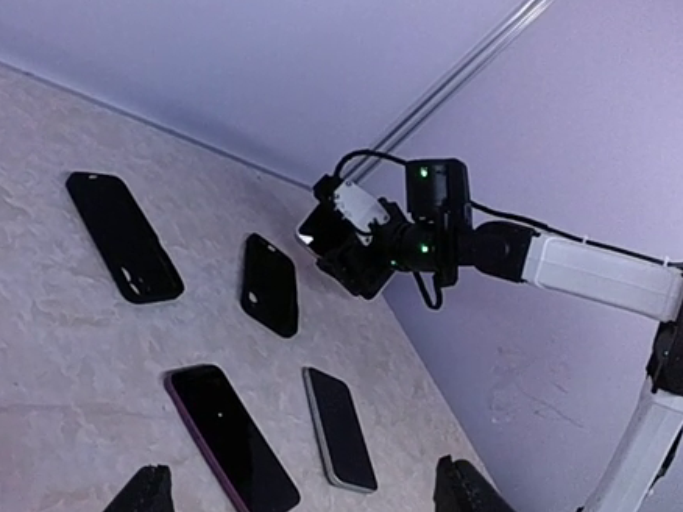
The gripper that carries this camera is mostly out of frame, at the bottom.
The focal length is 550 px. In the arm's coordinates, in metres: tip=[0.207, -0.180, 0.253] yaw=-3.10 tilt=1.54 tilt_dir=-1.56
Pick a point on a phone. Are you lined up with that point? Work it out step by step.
Phone: at (250, 472)
Going straight down, the gripper lands: below the picture
Offset right in the picture: about 0.173 m
Offset up in the picture: about 0.208 m
Picture right, in the arm's axes = (cos(yaw), sin(yaw)) = (cos(-3.10), sin(-3.10)) = (-0.999, -0.042)
Picture up, in the arm's axes = (-sin(yaw), cos(yaw)) = (0.042, -0.999)
Move = offset right * picture right + offset up * picture up = 0.173 * (-0.999, -0.042) + 0.208 * (0.042, -0.999) = (-0.164, -0.215) m
Goal = tip + move = (0.207, -0.180) + (-0.164, -0.215) = (0.043, -0.395) m
Distance to move = sqrt((-0.164)^2 + (-0.215)^2) = 0.270 m
Lined up (within 0.02 m)? 0.270 >= 0.02, so no
